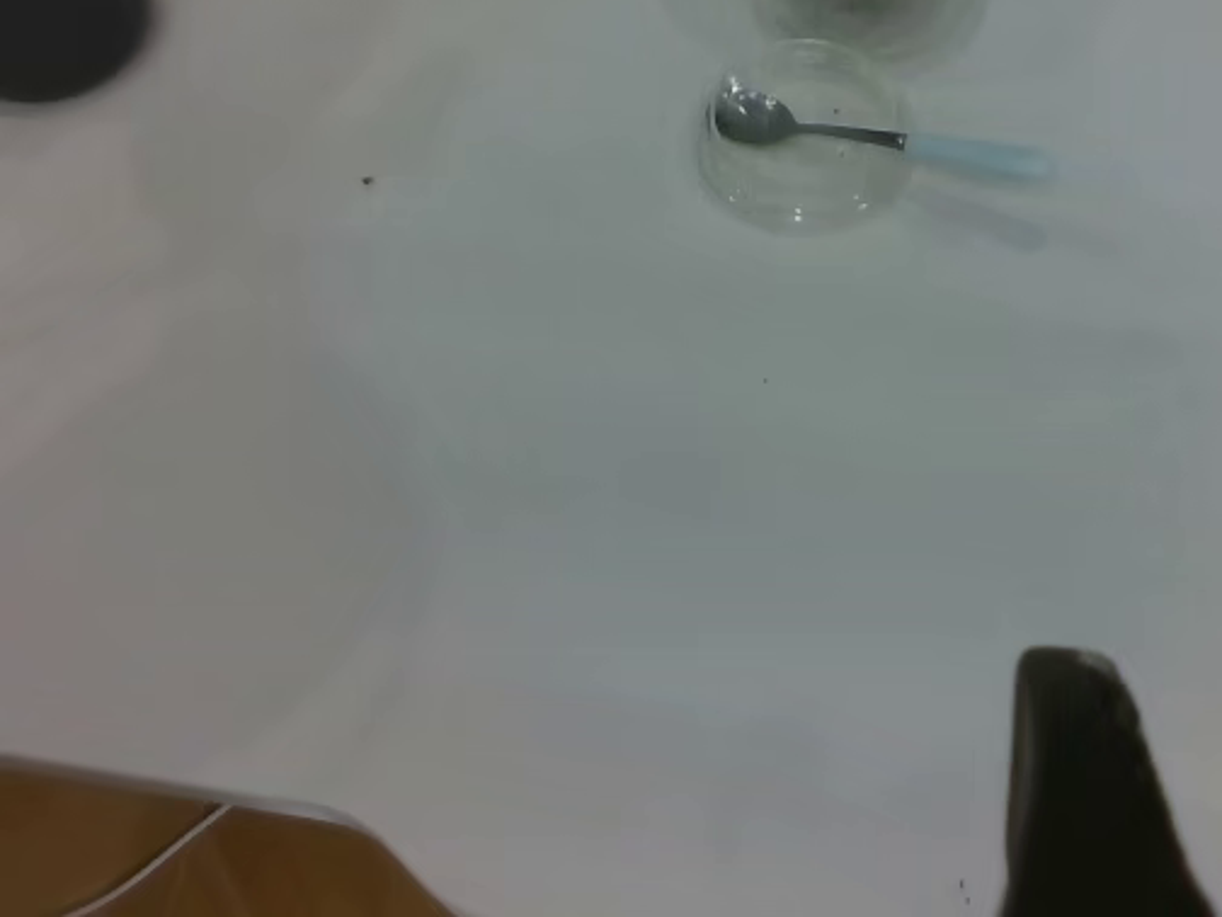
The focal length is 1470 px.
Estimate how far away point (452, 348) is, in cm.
54.2
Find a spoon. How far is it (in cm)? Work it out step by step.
Position in the image: (752, 117)
Endpoints: (713, 103), (1024, 179)
Apparent size = √((1024 - 713)² + (179 - 103)²) = 320 px
True size ≈ 12.7 cm
Distance from the camera = focal length × true size / apparent size = 1470 × 12.7 / 320 = 58.3 cm
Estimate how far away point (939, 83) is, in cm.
60.0
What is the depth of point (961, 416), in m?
0.52
